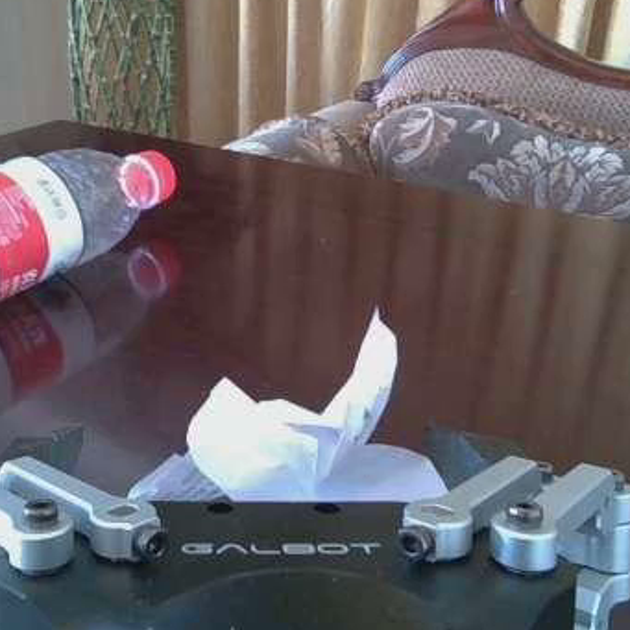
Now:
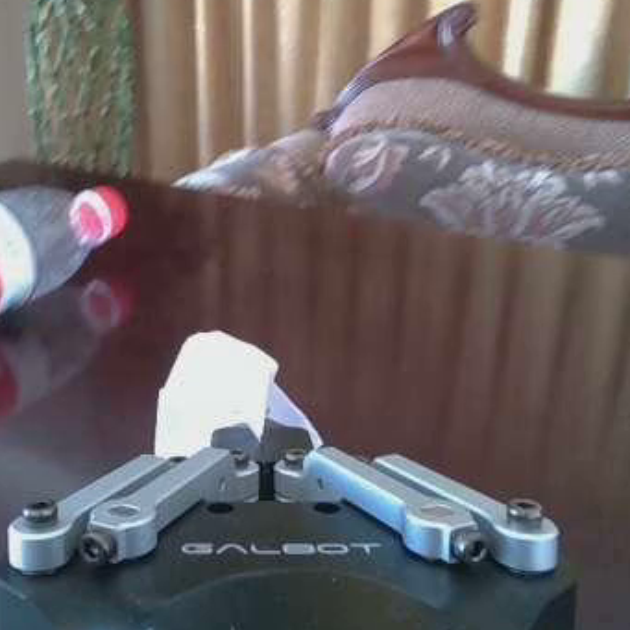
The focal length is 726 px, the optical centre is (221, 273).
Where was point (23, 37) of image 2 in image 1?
[64, 0]
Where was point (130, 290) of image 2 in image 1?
[176, 258]
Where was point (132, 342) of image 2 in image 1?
[183, 312]
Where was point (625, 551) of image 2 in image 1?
out of view
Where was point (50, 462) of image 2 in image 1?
[100, 437]
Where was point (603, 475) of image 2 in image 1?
out of view
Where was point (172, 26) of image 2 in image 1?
out of view
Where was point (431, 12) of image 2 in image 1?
out of view
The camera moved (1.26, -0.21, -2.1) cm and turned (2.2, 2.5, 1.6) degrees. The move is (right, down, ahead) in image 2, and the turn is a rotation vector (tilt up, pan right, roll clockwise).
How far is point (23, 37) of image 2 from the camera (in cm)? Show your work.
In image 1: (64, 0)
Lens distortion: small
Corrected for the turn = (64, 0) rotated by (-2.2, -2.5, -1.6) degrees = (26, 34)
Shift in x = 26 − 23 = 3 px, too small to triangulate
Estimated depth ≈ 277.3 cm
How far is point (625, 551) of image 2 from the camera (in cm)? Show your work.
In image 1: out of view, so can't triangulate
Estimated depth ≈ 22.8 cm
